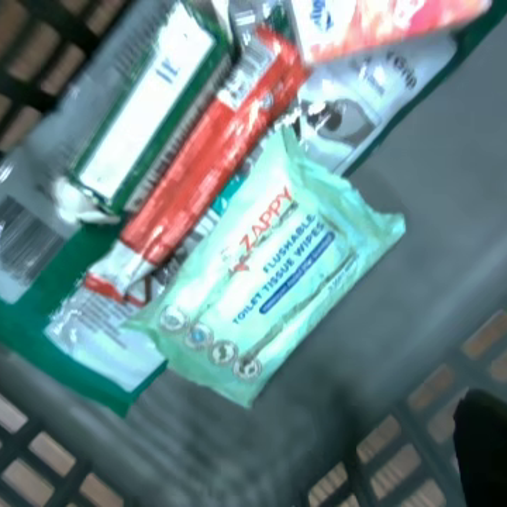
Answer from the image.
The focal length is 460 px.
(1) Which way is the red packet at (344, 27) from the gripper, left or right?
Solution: Right.
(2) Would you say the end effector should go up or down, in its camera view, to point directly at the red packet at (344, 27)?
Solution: The gripper should go up.
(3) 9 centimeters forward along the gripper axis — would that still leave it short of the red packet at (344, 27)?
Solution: Yes.
